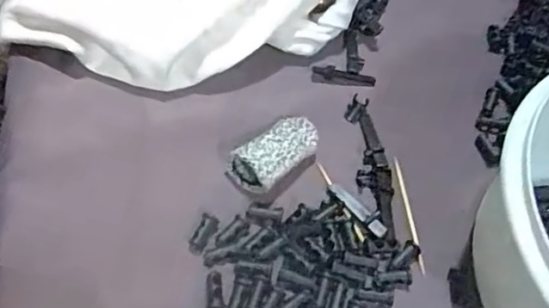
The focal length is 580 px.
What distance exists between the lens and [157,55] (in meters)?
0.291

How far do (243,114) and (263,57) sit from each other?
3.8 cm

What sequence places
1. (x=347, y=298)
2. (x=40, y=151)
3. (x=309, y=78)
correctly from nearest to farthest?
(x=347, y=298) < (x=40, y=151) < (x=309, y=78)

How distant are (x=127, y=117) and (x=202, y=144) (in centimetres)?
4.2

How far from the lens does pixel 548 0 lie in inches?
13.90

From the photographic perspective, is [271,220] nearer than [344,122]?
Yes

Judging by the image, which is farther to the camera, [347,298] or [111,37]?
[111,37]

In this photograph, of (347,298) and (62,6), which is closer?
(347,298)

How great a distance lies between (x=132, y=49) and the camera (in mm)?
293

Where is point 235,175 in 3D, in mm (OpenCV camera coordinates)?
(-19, 10, 284)

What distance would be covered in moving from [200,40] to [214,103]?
34 mm

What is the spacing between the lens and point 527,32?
33.7cm

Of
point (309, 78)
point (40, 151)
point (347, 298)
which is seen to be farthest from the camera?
point (309, 78)

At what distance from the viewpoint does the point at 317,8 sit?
32.6cm

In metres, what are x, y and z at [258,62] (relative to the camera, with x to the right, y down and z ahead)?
(-0.009, -0.050, 0.319)

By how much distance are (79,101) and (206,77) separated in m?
0.068

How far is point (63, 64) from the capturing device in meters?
0.315

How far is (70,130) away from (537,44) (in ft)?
0.853

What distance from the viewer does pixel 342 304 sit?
252mm

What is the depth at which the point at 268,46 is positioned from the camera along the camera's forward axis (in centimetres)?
31.9

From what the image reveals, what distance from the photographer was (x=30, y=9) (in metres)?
0.309

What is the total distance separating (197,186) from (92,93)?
3.18 inches

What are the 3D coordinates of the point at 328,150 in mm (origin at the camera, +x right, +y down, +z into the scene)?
(28, -2, 299)
